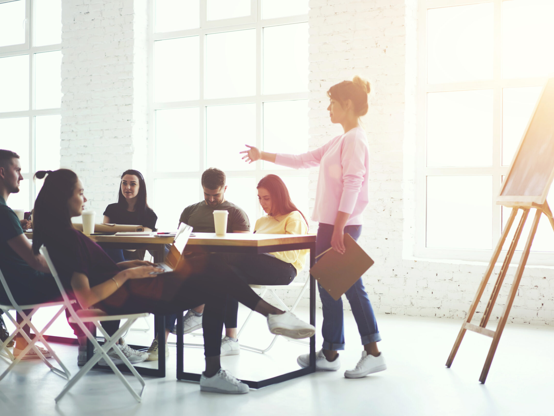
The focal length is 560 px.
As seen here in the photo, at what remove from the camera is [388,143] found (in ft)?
15.0

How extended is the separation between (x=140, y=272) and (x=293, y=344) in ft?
4.98

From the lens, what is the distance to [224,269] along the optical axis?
247 centimetres

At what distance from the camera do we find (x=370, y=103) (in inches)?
180

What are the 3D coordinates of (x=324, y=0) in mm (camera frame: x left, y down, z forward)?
(-403, -1771, 4759)

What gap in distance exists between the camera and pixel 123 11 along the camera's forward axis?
220 inches

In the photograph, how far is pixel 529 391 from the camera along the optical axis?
8.38ft

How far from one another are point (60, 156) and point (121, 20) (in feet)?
5.08

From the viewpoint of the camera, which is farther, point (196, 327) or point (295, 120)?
point (295, 120)

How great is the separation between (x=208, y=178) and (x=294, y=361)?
1.24 meters

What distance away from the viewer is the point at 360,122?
2940mm

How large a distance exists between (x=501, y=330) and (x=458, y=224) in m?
2.11

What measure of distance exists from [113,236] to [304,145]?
2.66 m

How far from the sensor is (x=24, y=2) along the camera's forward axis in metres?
6.47

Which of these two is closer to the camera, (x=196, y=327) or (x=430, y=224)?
(x=196, y=327)

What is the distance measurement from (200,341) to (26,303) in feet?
4.19

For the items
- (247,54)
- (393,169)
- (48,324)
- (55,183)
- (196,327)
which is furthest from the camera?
(247,54)

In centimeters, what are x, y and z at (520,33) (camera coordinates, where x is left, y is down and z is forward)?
(-194, -138, 445)

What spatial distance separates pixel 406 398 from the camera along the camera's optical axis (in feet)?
8.03

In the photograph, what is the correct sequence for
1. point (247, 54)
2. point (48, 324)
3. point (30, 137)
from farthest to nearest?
point (30, 137) > point (247, 54) > point (48, 324)

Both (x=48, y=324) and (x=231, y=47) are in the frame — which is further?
(x=231, y=47)

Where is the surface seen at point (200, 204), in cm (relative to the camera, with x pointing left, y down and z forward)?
(51, -3, 372)

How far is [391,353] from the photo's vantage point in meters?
3.29
